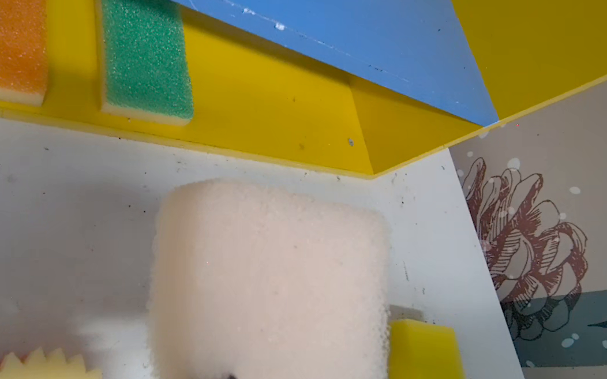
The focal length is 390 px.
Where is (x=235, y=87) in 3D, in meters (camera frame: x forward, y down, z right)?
(0.363, -0.091, -0.066)

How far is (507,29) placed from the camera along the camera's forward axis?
1.345 feet

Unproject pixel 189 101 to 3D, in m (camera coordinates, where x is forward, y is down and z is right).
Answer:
(0.288, -0.064, -0.089)

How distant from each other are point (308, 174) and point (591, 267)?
45.1 cm

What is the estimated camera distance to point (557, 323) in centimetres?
66.5

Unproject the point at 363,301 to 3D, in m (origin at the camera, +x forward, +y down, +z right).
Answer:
(0.132, 0.033, 0.017)

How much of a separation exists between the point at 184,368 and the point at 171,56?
0.835 ft

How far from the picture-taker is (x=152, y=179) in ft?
0.92

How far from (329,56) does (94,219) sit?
17.9 cm

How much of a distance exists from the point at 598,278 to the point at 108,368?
65.2 cm

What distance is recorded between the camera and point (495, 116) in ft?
1.33

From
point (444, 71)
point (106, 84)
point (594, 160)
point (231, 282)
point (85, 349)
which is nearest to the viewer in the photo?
point (231, 282)

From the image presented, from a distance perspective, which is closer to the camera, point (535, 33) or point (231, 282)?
point (231, 282)

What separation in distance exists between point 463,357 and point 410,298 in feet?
0.34

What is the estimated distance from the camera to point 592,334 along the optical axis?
638mm

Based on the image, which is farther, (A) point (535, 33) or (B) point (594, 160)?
(B) point (594, 160)

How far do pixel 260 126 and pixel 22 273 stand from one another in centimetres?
23.5

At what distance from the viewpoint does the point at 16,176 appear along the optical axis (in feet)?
0.68

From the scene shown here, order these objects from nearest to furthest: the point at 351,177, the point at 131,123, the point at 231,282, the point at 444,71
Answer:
the point at 231,282 → the point at 131,123 → the point at 444,71 → the point at 351,177

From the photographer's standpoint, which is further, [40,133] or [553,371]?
[553,371]

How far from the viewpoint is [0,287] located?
0.610 feet

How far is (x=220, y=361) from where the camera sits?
0.09 metres

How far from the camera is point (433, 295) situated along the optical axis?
51.7cm
